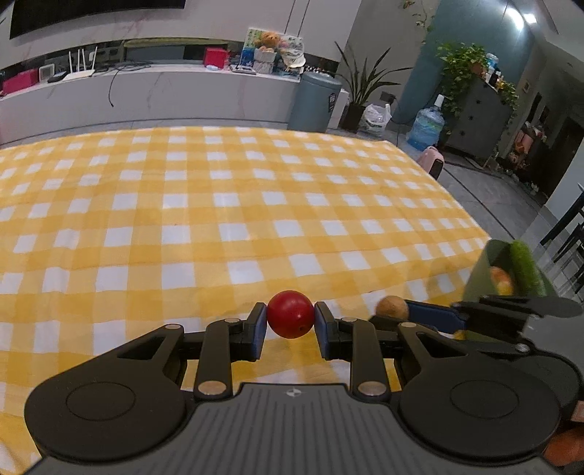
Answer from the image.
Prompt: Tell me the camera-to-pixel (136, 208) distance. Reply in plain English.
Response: Pixel (136, 208) lies at roughly 0.3 m from the camera.

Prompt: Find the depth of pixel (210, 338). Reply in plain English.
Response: Measured from the camera, pixel (210, 338) is 0.1 m away.

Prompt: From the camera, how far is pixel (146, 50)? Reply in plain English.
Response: From the viewpoint of this photo, pixel (146, 50) is 1.2 m away.

